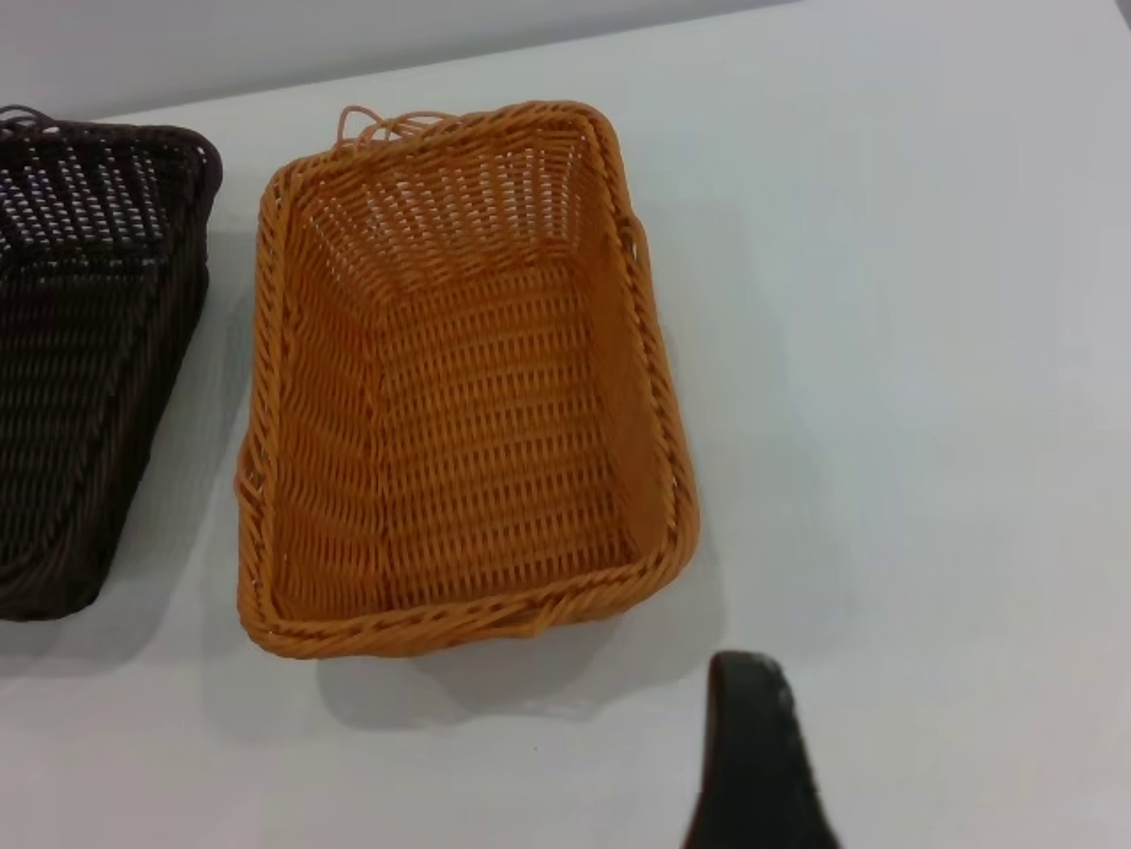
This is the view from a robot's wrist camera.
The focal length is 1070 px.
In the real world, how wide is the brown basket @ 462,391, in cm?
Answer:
19.0 cm
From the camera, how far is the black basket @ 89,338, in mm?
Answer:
633 mm
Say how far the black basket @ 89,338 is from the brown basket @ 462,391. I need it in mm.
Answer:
234 mm
